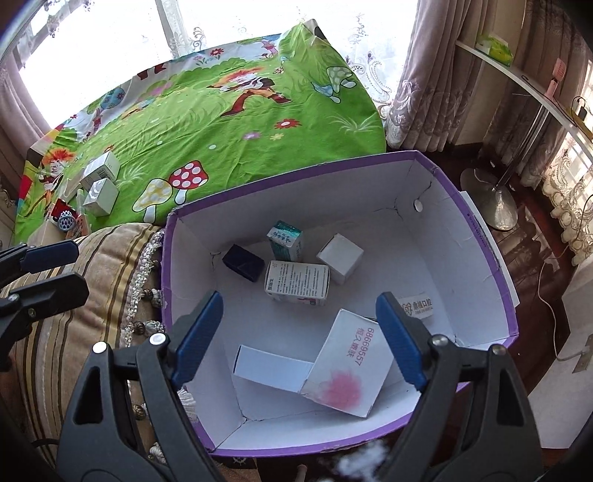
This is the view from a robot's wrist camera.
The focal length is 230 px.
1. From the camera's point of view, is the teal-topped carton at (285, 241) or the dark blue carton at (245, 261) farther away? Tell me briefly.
The dark blue carton, it's more distant.
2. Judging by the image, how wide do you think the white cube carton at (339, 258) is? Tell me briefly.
Roughly 4.4cm.
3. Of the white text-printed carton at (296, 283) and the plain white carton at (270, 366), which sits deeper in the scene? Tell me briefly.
The white text-printed carton is more distant.
